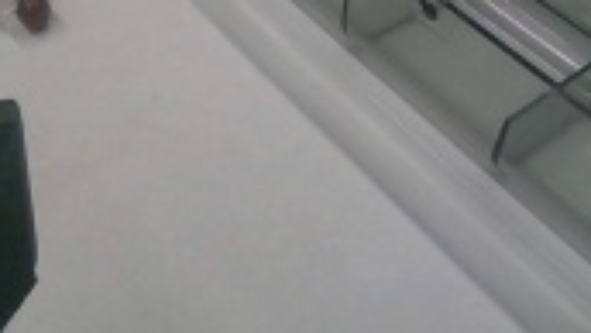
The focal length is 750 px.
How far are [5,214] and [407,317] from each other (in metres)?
0.112

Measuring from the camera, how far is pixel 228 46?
0.224m

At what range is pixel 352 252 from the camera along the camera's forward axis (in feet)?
0.599

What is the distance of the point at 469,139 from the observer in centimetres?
19.8

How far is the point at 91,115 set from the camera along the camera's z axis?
7.98 inches

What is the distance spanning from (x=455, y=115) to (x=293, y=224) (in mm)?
52

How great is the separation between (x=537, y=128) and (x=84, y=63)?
12.6cm

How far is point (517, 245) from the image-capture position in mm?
187

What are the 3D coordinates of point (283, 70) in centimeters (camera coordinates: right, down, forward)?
(-0.4, -2.9, 21.9)

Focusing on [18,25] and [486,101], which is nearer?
[486,101]

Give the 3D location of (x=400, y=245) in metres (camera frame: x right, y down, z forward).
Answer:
(0.025, 0.019, 0.184)

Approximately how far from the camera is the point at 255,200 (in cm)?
19.0

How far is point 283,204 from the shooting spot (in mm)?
190

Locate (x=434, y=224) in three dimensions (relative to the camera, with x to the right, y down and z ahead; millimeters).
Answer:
(35, 14, 189)

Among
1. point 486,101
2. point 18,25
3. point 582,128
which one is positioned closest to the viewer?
point 582,128

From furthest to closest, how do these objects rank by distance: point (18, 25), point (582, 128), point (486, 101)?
1. point (18, 25)
2. point (486, 101)
3. point (582, 128)

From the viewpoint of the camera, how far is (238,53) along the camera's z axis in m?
0.222

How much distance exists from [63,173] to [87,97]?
1.03 inches

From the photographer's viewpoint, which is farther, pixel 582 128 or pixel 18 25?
pixel 18 25

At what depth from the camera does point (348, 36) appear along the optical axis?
0.716 feet

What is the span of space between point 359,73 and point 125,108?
68mm

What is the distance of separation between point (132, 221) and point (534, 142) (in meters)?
0.098
